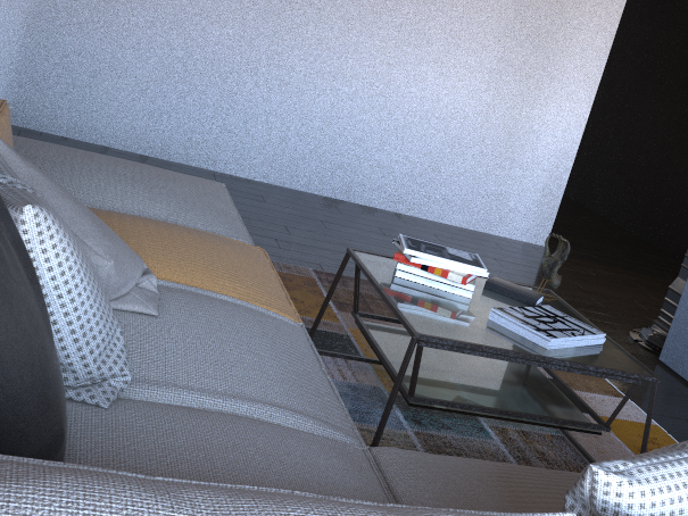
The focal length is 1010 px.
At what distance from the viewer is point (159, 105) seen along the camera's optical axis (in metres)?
5.82

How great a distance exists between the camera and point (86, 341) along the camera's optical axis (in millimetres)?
1709

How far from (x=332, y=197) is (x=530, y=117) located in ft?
4.48

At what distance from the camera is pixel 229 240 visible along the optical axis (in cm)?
308

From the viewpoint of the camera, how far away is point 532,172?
6.46m

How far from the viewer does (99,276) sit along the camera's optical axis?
1983 mm

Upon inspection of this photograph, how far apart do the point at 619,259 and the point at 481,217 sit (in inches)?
46.3

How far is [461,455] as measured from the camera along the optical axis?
2.92 metres

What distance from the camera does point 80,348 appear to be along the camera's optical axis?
1.70m

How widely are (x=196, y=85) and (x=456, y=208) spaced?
1792mm

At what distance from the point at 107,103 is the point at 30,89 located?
1.33 feet

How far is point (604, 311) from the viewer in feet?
17.2

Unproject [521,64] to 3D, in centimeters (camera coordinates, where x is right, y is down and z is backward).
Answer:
(111, -121, -622)

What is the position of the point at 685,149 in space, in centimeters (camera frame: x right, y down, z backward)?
(274, -87, -789)

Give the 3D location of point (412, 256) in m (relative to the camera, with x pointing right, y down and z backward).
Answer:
(0.21, -0.01, -3.03)

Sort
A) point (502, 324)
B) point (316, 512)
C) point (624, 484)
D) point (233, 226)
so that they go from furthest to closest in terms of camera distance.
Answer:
point (233, 226) → point (502, 324) → point (624, 484) → point (316, 512)

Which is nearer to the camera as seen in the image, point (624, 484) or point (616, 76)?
point (624, 484)

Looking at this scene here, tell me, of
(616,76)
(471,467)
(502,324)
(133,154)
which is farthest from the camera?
(616,76)

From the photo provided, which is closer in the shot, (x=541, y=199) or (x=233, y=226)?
(x=233, y=226)

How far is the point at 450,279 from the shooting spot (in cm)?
302

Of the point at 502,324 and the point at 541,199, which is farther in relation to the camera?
the point at 541,199

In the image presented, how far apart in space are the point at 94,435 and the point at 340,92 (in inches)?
182

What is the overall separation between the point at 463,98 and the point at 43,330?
16.3 ft
